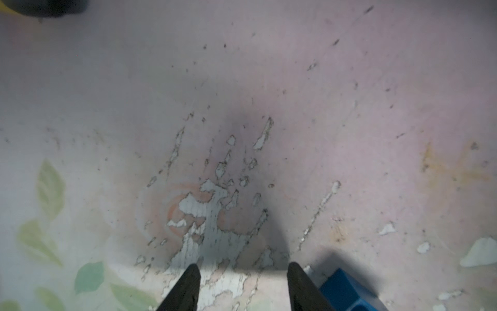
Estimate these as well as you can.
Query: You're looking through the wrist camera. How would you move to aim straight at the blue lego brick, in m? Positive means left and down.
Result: [-0.052, +0.006]
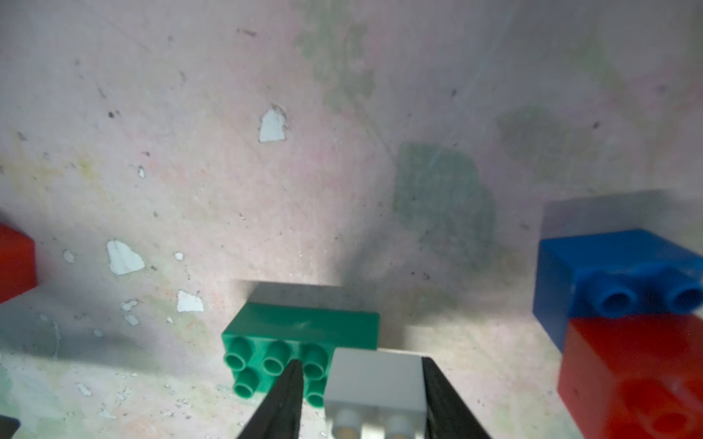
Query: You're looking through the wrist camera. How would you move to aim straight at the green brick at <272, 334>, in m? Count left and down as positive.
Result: [+0.035, -0.003]
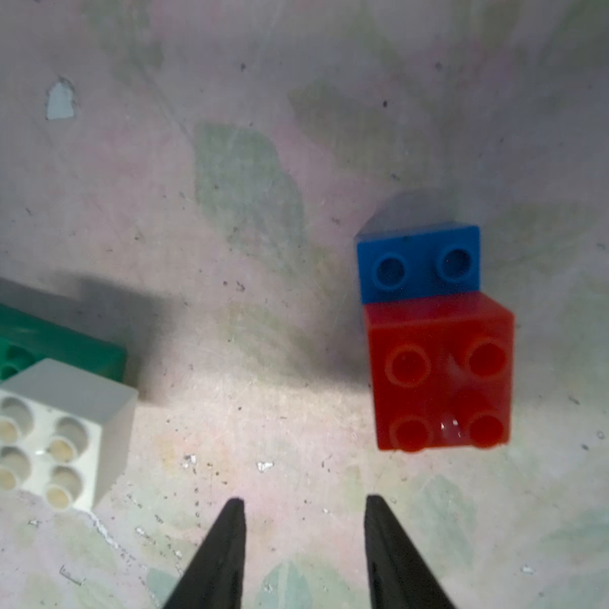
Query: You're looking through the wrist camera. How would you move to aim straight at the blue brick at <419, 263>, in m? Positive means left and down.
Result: [-0.032, -0.058]
